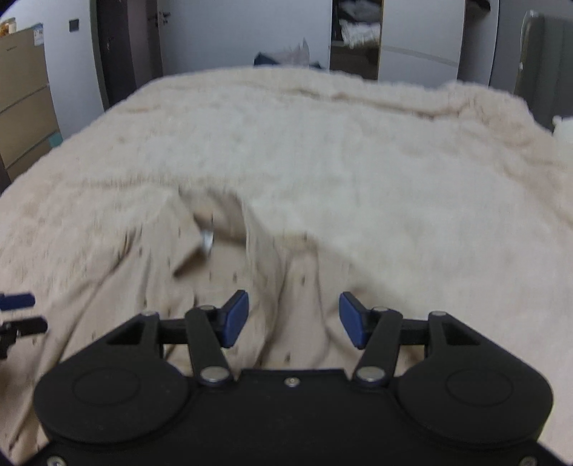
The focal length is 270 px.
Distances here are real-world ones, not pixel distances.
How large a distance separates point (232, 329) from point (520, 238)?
0.395 meters

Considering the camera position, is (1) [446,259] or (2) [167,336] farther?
(1) [446,259]

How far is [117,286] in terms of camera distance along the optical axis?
22.5cm

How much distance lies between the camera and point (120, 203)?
13.30 inches

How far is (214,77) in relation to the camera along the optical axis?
87.5 centimetres

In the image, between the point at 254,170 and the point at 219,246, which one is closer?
the point at 219,246

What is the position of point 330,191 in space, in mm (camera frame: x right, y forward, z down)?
(49, 361, -64)

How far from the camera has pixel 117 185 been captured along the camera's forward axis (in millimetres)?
373

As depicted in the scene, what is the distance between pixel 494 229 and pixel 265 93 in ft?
2.382

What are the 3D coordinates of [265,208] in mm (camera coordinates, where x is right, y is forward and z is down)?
(-36, 324, -37)

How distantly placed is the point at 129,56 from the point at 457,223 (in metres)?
2.853

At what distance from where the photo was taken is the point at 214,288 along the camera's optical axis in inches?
9.09

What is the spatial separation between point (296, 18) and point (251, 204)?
195.0 cm

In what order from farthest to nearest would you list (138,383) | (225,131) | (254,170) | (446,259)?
(225,131) > (254,170) > (446,259) > (138,383)

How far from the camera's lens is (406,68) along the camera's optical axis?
1348 millimetres

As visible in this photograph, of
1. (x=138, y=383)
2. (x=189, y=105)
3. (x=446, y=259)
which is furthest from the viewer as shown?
(x=189, y=105)

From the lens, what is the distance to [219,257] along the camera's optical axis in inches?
10.25

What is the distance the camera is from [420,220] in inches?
12.50

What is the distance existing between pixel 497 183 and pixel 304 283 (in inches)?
16.97

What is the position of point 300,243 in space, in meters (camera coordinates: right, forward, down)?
(0.006, 0.267, 0.005)

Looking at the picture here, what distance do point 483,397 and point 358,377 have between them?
31 millimetres

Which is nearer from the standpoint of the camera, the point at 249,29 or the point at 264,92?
the point at 264,92

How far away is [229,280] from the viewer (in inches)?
9.38
